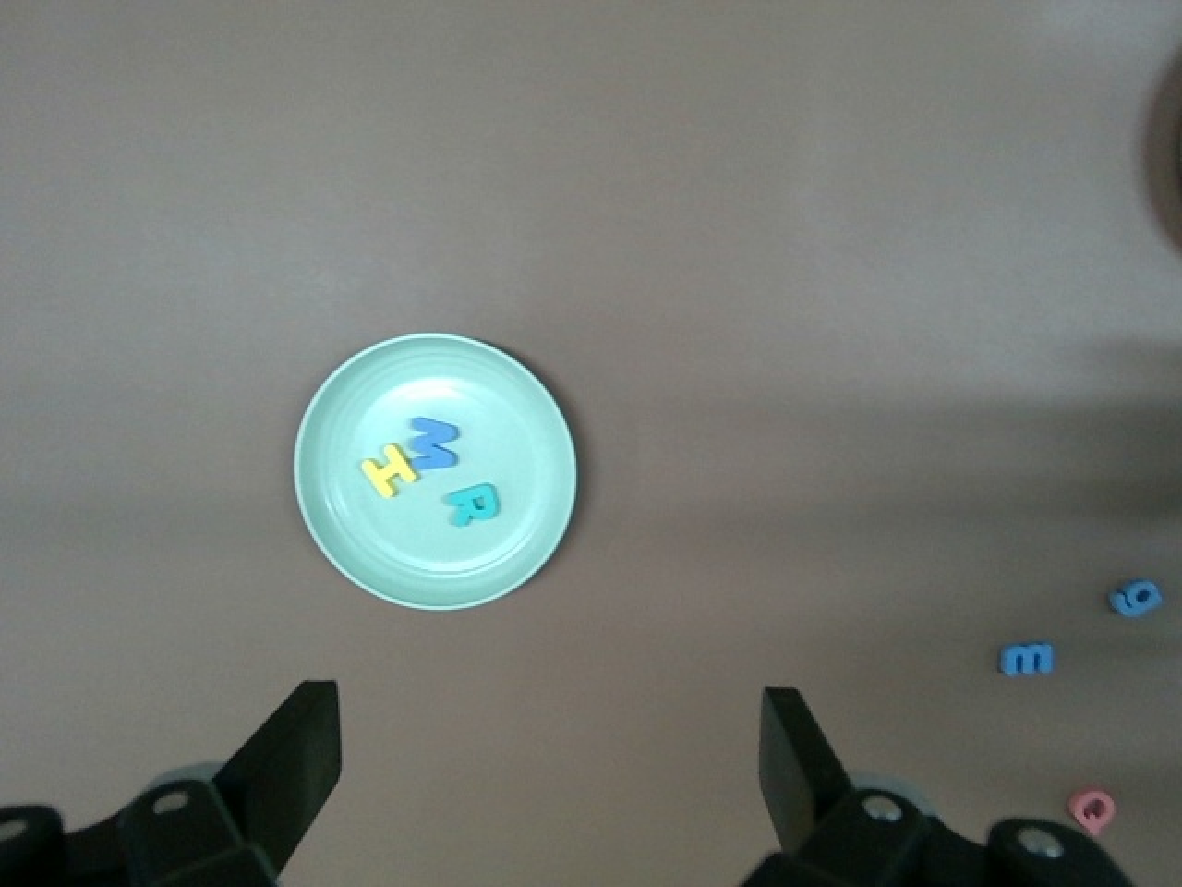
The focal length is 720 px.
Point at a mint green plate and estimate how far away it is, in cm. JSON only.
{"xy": [416, 549], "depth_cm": 53.4}
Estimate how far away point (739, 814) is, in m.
0.578
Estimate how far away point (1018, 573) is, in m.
0.552
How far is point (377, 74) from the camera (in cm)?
49.1
